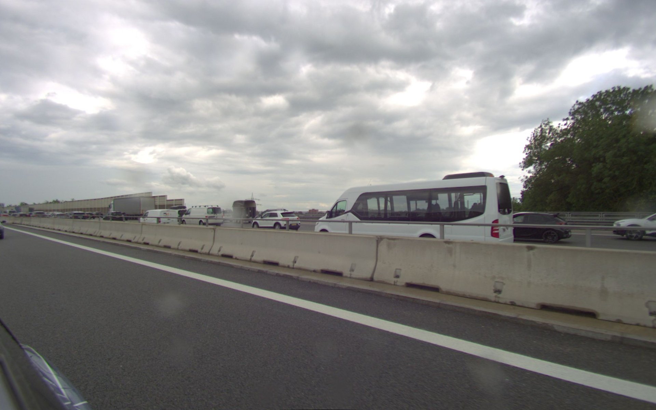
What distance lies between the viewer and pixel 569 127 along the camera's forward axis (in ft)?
153

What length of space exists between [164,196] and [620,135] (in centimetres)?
7825

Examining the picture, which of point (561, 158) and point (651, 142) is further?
point (561, 158)

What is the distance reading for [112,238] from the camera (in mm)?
16693

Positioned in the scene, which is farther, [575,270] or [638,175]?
[638,175]

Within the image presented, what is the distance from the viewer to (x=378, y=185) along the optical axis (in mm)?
13912

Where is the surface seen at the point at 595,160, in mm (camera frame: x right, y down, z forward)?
(31564, -4936, 39433)

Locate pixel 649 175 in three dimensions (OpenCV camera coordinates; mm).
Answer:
(35219, -2975, 36790)

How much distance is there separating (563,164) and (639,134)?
874 cm

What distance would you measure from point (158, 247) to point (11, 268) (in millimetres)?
4393

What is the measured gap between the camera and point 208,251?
34.4 ft

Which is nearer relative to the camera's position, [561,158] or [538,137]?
[561,158]

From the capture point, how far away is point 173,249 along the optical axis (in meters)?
12.0

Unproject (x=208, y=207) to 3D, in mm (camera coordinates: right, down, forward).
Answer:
(-10402, 330, 30911)

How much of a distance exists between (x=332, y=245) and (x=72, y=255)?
9.75m

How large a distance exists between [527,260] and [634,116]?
50.2 meters

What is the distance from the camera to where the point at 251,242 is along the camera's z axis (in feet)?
30.1

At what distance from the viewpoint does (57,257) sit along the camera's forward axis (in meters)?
11.3

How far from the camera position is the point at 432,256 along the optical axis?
5733 millimetres

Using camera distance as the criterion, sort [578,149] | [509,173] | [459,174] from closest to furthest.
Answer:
[509,173] → [459,174] → [578,149]

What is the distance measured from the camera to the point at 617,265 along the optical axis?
4135 mm

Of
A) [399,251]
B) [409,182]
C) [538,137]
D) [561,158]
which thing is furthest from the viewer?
[538,137]

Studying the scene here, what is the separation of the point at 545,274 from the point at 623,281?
2.60 ft
